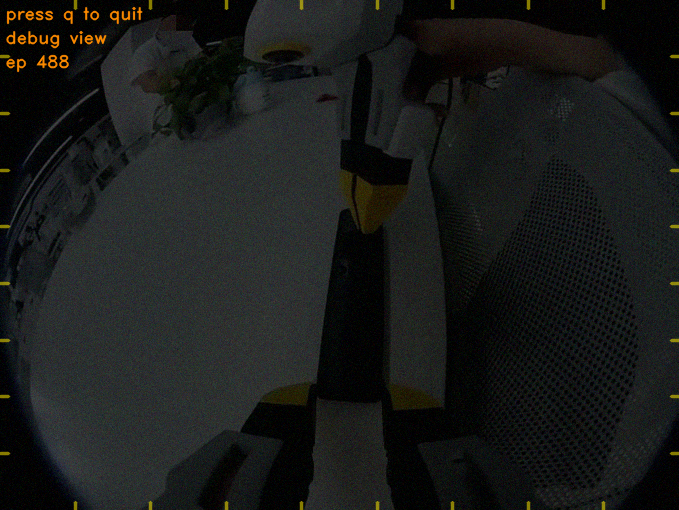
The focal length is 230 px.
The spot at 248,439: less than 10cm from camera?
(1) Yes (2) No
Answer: 1
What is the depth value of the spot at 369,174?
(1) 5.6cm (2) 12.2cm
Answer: 2
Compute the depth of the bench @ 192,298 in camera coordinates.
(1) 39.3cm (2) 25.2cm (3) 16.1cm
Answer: 3
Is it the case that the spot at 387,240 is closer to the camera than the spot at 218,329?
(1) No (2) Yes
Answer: 1
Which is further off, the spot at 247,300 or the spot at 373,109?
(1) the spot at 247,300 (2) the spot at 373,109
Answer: 1
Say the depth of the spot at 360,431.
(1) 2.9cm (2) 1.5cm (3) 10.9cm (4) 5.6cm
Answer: 3
